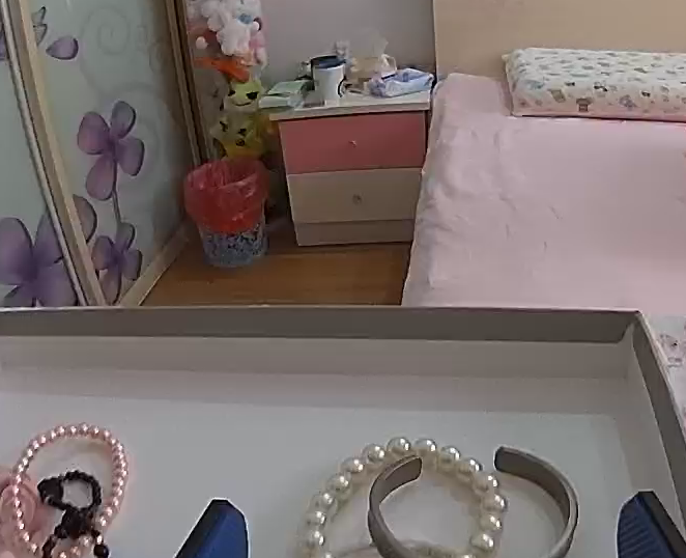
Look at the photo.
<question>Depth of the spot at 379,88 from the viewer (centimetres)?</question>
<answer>Maybe 183.7 centimetres.</answer>
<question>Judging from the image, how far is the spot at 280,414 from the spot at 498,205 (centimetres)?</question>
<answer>That's roughly 94.1 centimetres.</answer>
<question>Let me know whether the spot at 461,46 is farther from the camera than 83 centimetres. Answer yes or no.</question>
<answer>yes</answer>
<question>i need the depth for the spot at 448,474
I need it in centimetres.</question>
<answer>About 21.0 centimetres.</answer>
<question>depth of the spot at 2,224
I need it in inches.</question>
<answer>It's about 51.8 inches away.</answer>
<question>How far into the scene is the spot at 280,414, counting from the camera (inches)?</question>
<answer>The camera is 10.1 inches from the spot at 280,414.</answer>
